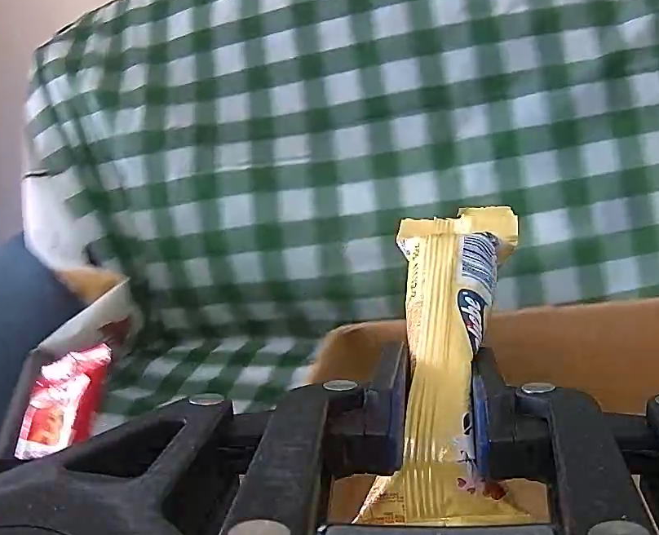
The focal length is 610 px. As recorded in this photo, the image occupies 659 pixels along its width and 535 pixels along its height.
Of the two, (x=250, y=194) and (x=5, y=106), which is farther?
(x=5, y=106)

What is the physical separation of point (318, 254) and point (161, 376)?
224 mm

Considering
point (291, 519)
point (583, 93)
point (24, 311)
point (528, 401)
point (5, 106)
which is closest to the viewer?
point (291, 519)

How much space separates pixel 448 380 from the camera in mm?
133

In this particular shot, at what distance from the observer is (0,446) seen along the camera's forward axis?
0.512 m

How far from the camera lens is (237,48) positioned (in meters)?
0.635

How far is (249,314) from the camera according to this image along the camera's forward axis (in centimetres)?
66.0

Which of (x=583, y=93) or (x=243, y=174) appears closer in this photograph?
(x=583, y=93)

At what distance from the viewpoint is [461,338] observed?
140mm

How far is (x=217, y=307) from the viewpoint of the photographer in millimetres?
667

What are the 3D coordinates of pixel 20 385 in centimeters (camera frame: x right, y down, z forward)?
(-31.0, 12.0, 54.6)

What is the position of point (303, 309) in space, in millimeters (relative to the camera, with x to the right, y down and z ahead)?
(-27, 43, 629)

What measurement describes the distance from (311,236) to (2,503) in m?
0.546

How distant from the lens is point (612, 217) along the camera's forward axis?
1.778ft

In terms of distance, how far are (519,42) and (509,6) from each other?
3.9cm

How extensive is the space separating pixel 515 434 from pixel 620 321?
0.989 ft

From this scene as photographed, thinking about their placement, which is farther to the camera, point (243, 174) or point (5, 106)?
point (5, 106)

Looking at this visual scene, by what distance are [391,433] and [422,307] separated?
57 millimetres

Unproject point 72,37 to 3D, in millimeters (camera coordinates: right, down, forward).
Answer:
(-333, -275, 683)

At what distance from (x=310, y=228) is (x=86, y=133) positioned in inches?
11.55

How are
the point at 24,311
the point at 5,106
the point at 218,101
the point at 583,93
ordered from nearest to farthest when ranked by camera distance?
the point at 583,93
the point at 24,311
the point at 218,101
the point at 5,106

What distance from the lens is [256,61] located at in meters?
0.631

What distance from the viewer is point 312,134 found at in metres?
0.619
